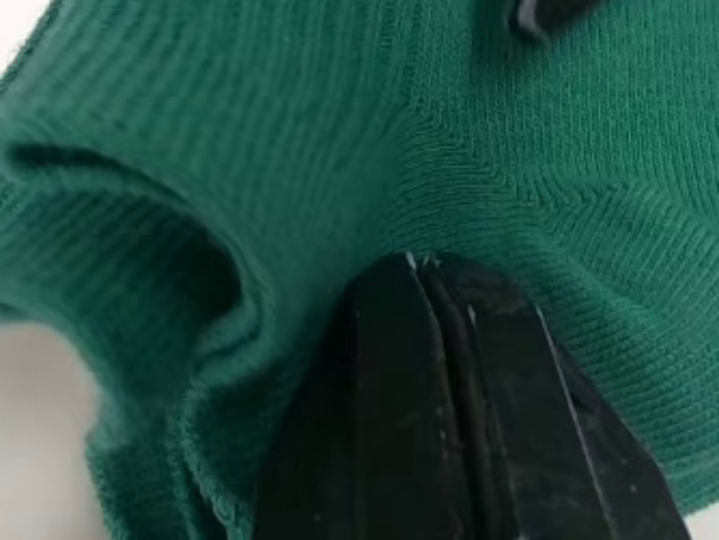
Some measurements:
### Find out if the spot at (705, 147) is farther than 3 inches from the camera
Yes.

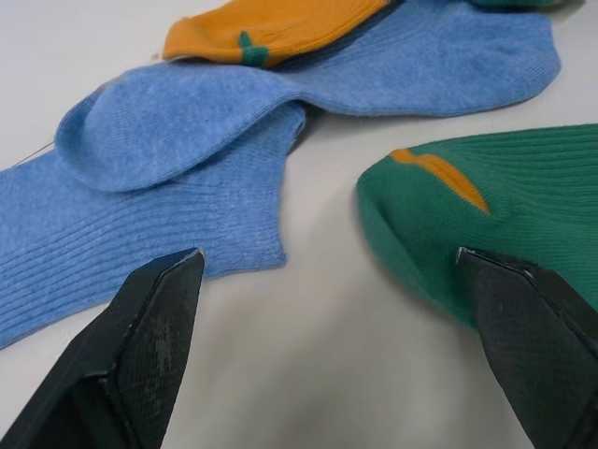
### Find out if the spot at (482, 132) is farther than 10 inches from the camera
No.

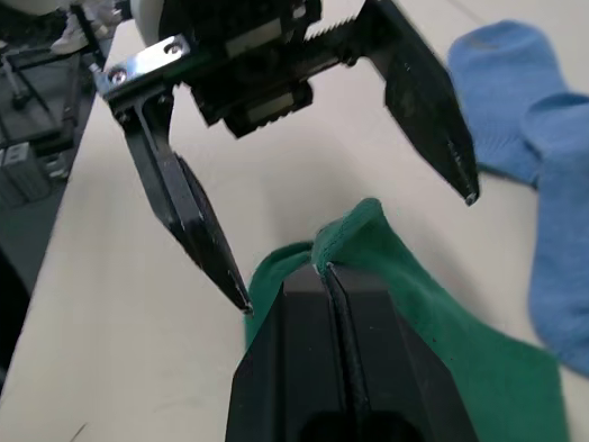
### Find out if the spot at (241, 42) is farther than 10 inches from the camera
No.

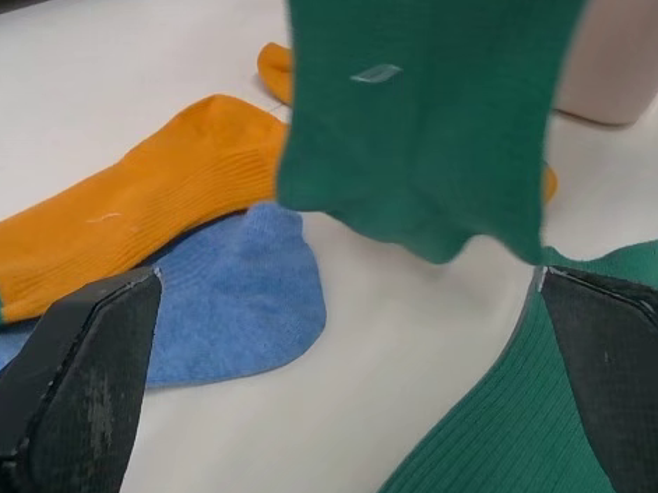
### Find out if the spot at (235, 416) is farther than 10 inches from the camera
No.

